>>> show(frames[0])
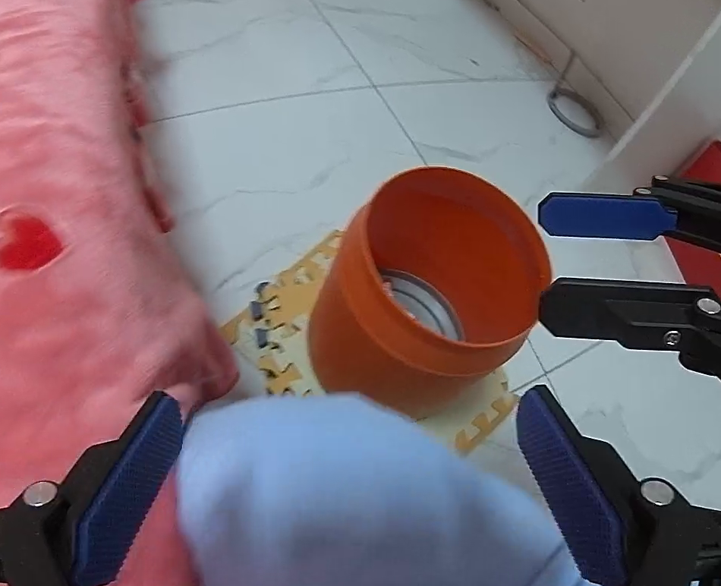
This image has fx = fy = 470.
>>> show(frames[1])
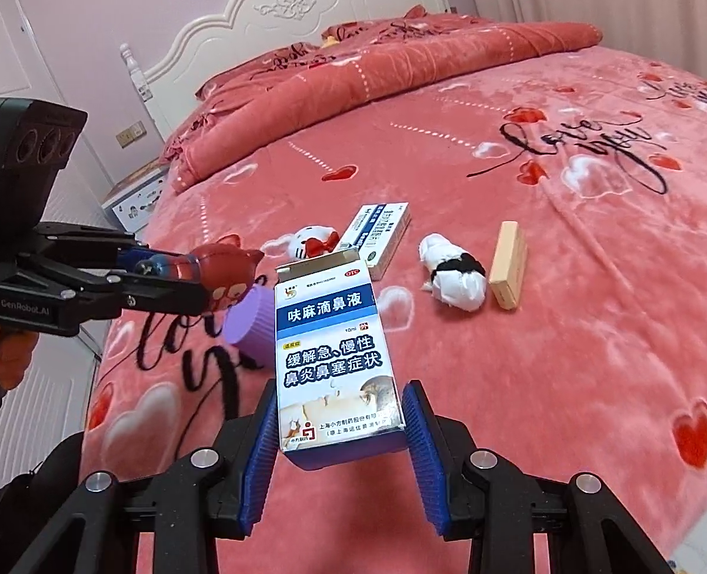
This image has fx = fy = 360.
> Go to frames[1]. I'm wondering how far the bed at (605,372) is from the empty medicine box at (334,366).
20.0 centimetres
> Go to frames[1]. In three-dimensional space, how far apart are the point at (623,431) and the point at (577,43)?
140.5 centimetres
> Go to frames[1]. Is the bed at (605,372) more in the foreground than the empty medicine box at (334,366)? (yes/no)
no
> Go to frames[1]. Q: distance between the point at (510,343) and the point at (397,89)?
83.9 centimetres
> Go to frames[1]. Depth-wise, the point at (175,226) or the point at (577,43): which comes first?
the point at (175,226)
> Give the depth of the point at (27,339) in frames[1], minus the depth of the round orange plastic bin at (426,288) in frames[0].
-56.2 centimetres
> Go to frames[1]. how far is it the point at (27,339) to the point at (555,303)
37.3 centimetres
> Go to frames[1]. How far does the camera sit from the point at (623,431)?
16.6 centimetres
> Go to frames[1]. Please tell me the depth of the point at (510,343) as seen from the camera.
23.9 centimetres
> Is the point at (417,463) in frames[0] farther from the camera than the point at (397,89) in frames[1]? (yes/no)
no
